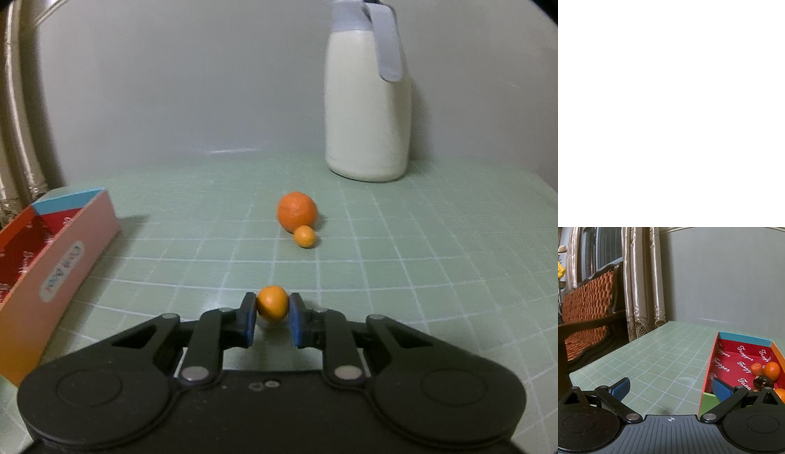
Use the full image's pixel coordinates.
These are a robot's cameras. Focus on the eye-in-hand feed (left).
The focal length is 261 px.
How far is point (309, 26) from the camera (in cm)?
33.5
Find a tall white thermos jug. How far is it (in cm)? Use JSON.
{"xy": [367, 104], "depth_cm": 28.3}
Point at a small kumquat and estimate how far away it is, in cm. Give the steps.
Position in the image: (305, 237)
Edges: (295, 230), (316, 243)
Apparent size = √((316 - 295)² + (243 - 230)²) = 25 px
Physical size ≈ 2.2 cm
Distance from the camera = focal length × physical size / apparent size = 261 × 2.2 / 25 = 23.0 cm
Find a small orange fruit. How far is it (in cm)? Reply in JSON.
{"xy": [272, 302], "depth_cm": 13.3}
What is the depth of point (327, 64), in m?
0.302
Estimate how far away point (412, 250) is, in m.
0.217
